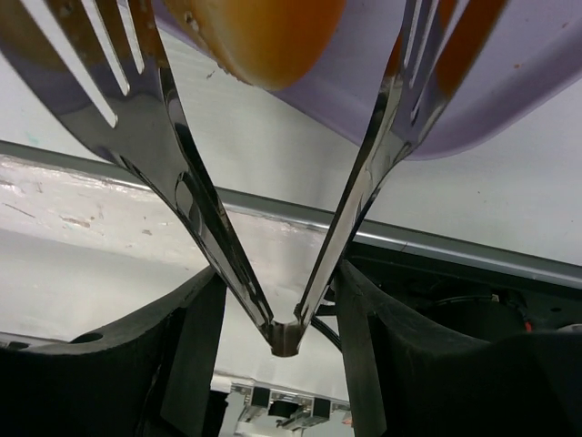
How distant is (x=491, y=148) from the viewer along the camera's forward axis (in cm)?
14.8

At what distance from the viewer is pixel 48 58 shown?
62mm

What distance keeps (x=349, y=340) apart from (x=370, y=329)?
0.028m

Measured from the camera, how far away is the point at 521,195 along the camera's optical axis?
0.167 meters

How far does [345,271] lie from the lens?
12.8 cm

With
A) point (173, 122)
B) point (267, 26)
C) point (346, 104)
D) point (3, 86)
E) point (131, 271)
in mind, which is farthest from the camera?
point (131, 271)

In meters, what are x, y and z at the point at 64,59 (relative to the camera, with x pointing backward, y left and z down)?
(-0.064, 0.041, -0.029)

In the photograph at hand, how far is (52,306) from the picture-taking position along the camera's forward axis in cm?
43.9

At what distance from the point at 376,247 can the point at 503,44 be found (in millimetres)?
138

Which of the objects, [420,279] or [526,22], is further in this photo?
[420,279]

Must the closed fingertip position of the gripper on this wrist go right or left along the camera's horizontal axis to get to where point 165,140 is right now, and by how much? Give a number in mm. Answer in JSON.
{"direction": "left", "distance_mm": 26}

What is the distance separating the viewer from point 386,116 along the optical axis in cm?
8.9

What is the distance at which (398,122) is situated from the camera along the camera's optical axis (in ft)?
0.284

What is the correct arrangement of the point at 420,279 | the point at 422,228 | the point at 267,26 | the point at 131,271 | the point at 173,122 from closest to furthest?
the point at 267,26
the point at 173,122
the point at 422,228
the point at 420,279
the point at 131,271

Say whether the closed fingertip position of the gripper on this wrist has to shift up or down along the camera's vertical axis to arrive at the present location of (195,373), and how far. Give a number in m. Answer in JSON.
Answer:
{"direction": "down", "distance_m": 0.022}

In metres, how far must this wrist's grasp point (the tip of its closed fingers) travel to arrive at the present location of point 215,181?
0.067

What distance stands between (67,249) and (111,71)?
0.886 ft

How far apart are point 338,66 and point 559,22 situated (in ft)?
0.215

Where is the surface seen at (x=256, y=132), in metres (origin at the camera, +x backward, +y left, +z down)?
(-0.158, 0.016, -0.039)

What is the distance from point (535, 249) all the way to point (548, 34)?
0.133 metres

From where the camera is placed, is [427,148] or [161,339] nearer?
[161,339]

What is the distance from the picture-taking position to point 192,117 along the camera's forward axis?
0.156 meters

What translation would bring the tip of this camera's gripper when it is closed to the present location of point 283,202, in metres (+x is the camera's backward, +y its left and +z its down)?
(-0.051, 0.000, -0.030)

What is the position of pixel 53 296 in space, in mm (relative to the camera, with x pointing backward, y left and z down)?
(-404, 272, 85)

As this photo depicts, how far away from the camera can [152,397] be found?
0.228ft

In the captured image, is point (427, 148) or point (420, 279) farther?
point (420, 279)

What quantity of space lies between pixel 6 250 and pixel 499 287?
1.288ft
